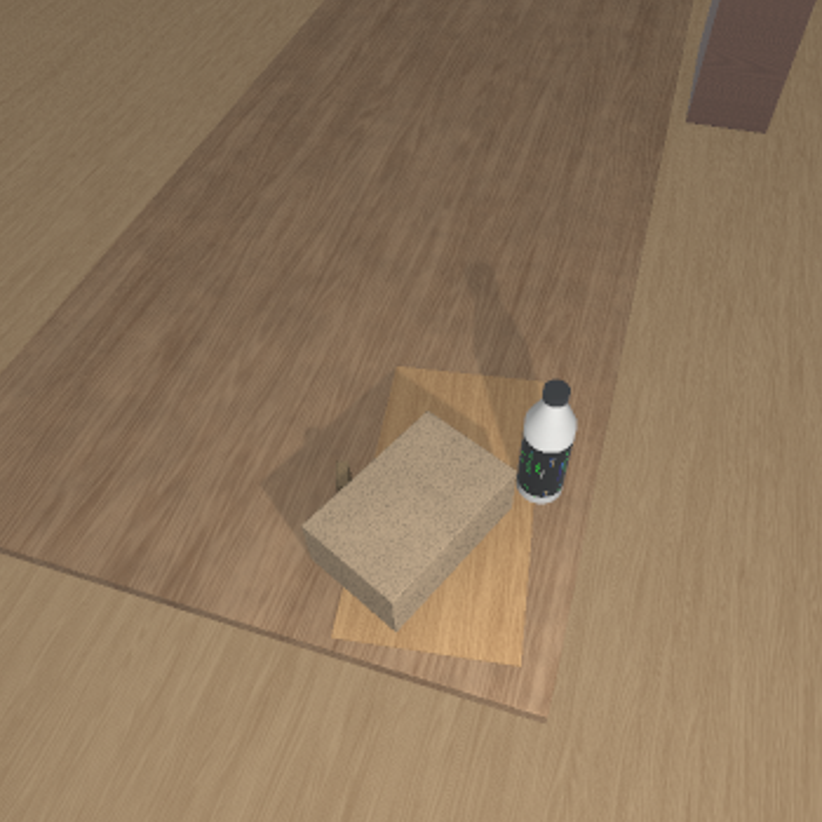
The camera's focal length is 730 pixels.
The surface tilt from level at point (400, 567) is 0°.
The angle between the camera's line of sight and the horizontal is 52°.
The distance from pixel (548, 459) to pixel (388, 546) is 8 inches.
